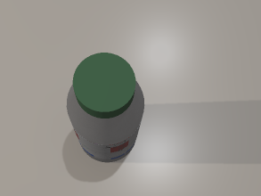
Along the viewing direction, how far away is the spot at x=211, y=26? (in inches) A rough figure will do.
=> 14in
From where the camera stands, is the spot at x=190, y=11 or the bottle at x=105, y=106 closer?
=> The bottle at x=105, y=106
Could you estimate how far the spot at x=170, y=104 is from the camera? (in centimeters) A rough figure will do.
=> 33cm
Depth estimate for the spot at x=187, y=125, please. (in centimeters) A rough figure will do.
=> 32cm
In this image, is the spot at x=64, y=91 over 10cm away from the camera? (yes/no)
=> Yes
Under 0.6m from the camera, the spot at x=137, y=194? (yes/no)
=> Yes
